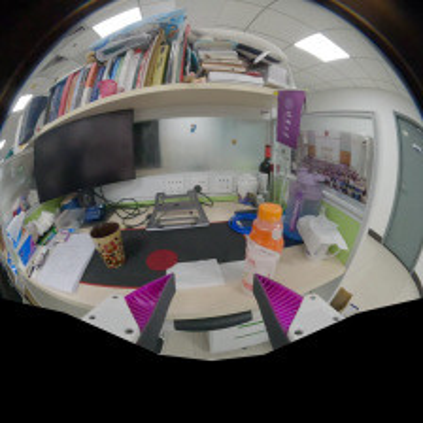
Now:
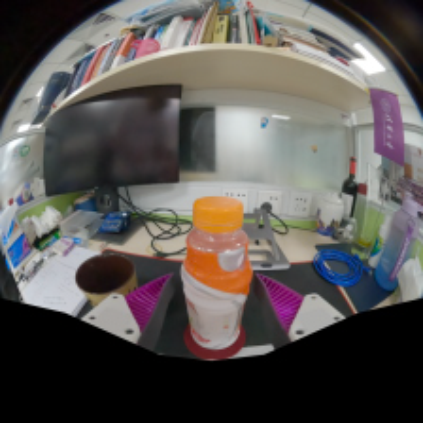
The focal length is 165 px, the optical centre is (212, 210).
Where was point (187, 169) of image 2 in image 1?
[141, 167]
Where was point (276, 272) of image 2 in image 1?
[199, 228]
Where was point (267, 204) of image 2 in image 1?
[197, 186]
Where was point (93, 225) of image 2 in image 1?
[81, 217]
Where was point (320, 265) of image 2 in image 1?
[232, 222]
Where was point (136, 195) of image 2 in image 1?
[107, 191]
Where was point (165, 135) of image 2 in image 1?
[124, 147]
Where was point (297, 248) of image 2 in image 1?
[220, 214]
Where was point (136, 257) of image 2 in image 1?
hidden
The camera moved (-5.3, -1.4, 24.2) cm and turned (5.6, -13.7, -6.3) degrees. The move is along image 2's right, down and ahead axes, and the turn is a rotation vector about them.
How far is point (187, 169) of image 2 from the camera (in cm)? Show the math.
In image 1: (141, 167)
Lens distortion: too large to triangulate
Estimated depth ≈ 56.1 cm
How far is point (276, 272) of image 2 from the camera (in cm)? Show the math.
In image 1: (199, 228)
Lens distortion: too large to triangulate
Estimated depth ≈ 32.7 cm
